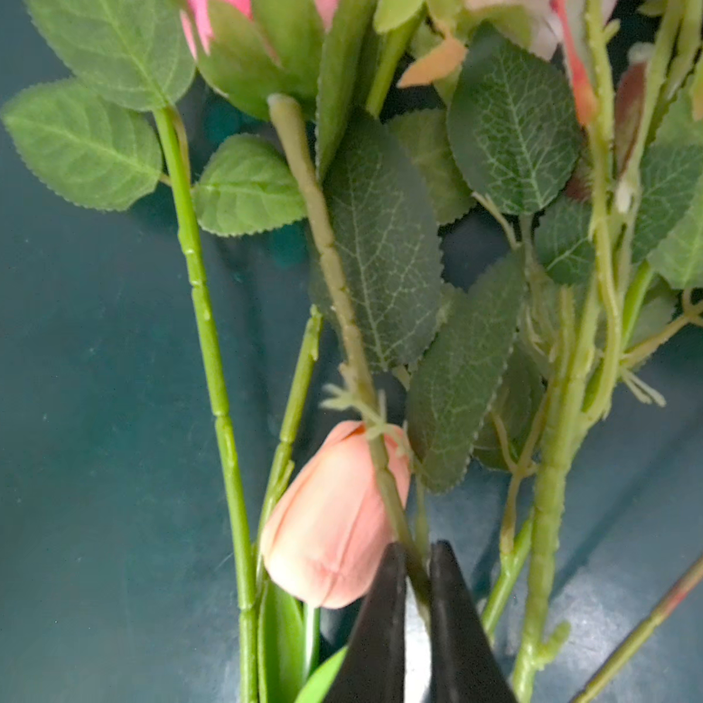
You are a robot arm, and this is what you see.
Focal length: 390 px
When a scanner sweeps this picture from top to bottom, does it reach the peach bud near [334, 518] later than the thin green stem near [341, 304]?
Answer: yes
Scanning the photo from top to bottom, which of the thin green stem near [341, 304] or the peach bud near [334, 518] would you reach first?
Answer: the thin green stem
